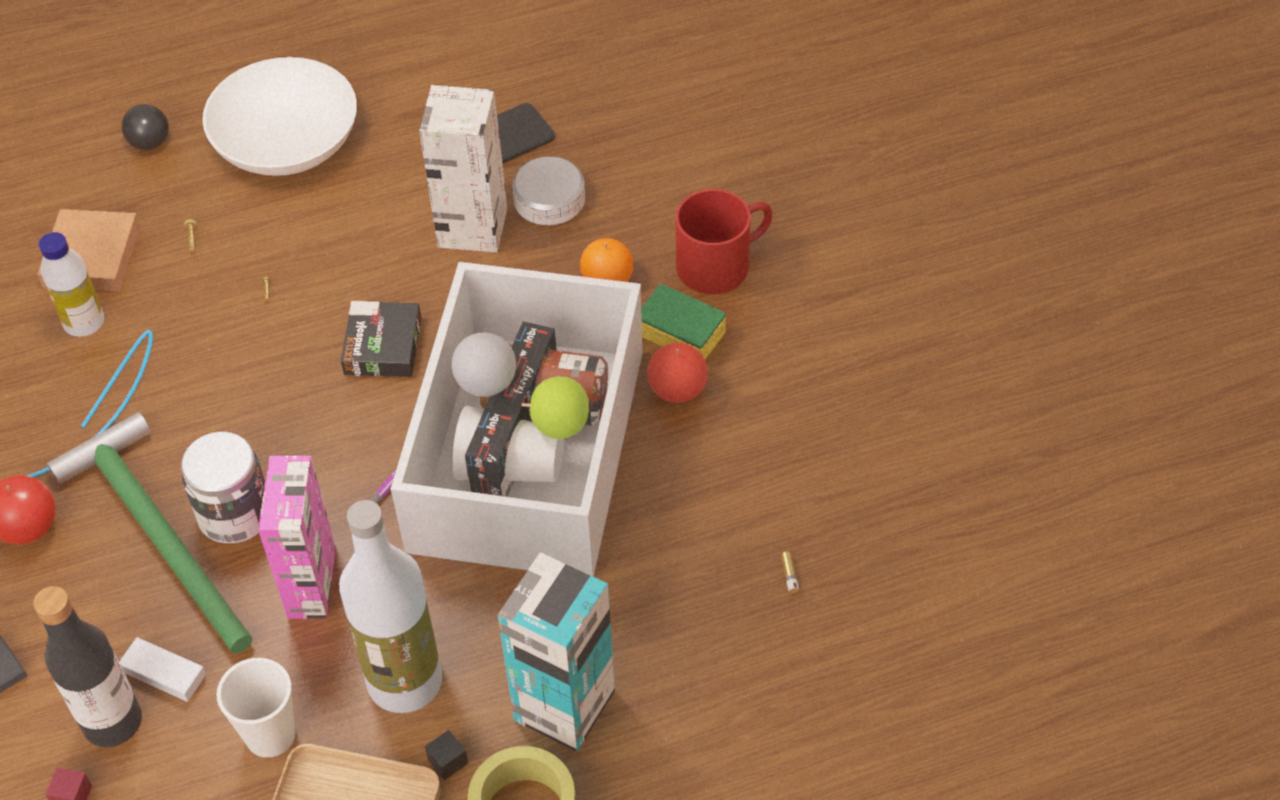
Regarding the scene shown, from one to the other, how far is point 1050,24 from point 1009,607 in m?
0.87

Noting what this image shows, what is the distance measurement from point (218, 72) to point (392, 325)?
1.660ft

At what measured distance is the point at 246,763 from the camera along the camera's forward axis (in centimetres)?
191.2

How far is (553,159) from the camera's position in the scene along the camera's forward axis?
2.33m

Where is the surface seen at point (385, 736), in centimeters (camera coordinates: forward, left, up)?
(192.6, 25.0, -33.1)

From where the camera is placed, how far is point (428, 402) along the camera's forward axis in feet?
6.67

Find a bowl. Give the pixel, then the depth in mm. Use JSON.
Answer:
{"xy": [280, 115], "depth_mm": 2429}

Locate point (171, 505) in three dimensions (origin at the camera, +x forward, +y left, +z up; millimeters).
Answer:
(2093, 500, -113)

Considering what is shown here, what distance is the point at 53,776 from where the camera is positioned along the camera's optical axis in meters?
1.88

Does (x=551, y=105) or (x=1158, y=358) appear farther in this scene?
(x=551, y=105)

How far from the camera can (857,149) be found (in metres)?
2.38

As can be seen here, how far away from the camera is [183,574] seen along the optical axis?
2015 millimetres

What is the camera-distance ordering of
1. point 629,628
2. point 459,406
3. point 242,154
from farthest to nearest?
1. point 242,154
2. point 459,406
3. point 629,628

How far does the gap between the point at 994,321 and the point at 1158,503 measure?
0.945 ft

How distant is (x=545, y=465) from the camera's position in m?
2.04

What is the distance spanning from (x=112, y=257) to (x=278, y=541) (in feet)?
1.81

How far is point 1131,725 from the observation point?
1.92 metres

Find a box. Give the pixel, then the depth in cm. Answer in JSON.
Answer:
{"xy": [297, 536], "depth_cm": 188.1}

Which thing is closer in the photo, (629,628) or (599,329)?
(629,628)
